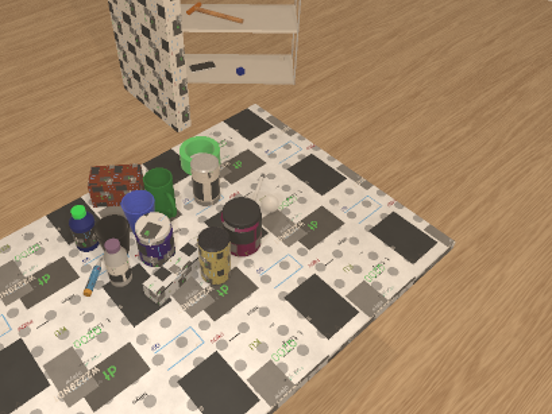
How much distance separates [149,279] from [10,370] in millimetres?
302

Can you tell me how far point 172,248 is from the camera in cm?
117.6

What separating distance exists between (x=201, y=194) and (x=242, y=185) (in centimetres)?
12.8

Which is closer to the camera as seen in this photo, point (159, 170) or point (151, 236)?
point (151, 236)

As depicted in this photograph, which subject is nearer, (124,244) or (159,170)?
(124,244)

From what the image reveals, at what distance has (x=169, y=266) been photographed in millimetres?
1144

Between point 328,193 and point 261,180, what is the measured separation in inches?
6.77

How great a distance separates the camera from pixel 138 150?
2.514 meters

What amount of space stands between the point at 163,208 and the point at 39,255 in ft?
0.961

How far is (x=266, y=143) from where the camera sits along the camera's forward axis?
1.477m

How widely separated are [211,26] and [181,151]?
4.978ft

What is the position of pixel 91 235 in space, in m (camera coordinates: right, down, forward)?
(-0.407, 0.063, 1.178)

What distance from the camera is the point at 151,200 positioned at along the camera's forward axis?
3.979 ft

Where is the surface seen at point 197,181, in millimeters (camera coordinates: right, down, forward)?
(-182, -59, 1250)

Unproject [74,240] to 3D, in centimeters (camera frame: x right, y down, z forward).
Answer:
(-44.7, 7.5, 119.0)

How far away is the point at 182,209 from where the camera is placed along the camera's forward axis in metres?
1.304

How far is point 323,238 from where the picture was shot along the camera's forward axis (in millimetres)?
1265

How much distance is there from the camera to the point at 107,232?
3.934 feet

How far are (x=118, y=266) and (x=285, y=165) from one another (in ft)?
1.726

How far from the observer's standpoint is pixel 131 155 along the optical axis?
97.94 inches
